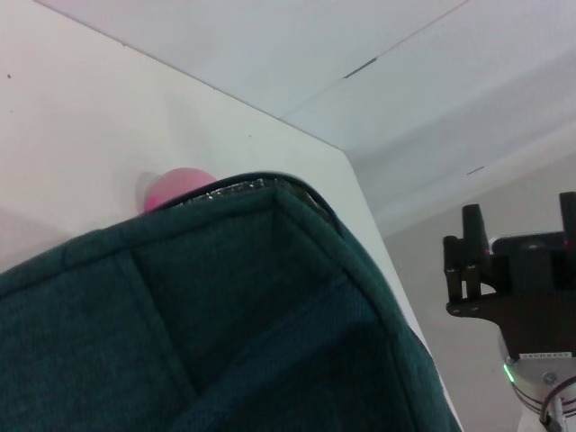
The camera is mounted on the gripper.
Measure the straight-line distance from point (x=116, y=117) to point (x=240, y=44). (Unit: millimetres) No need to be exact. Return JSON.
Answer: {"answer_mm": 160}
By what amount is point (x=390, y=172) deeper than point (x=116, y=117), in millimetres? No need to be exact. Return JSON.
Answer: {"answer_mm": 670}
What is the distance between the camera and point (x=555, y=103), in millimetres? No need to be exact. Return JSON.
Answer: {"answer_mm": 1047}
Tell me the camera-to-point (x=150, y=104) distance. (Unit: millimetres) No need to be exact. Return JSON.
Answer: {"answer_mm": 483}
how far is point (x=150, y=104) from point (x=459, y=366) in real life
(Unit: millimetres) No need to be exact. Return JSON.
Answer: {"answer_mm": 1466}
